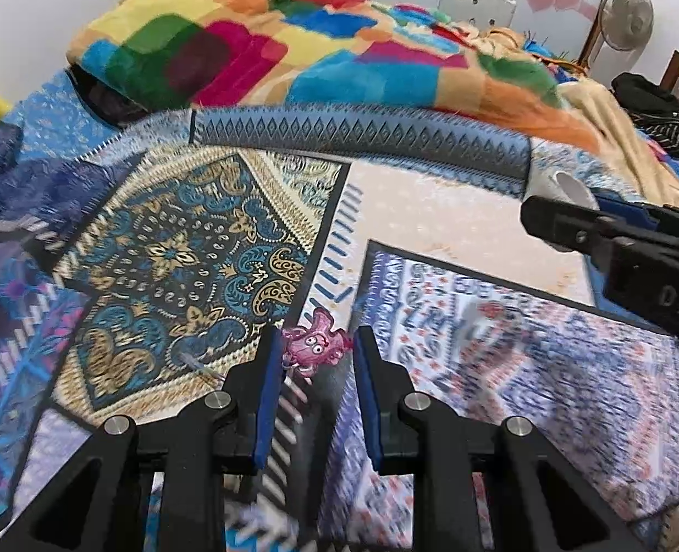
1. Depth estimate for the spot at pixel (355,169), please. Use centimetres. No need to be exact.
Maybe 24 centimetres.
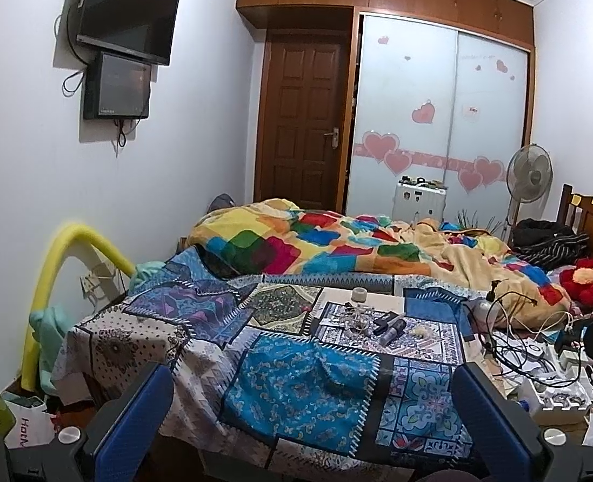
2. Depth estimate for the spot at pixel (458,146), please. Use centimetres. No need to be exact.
Maybe 228 centimetres.
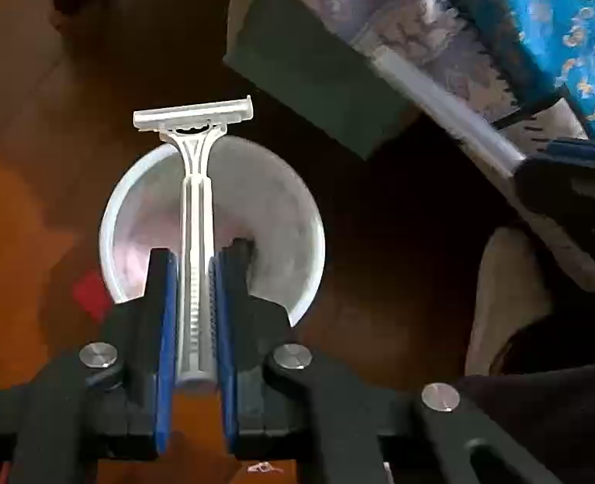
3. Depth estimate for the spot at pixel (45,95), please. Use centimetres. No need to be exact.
Maybe 50 centimetres.
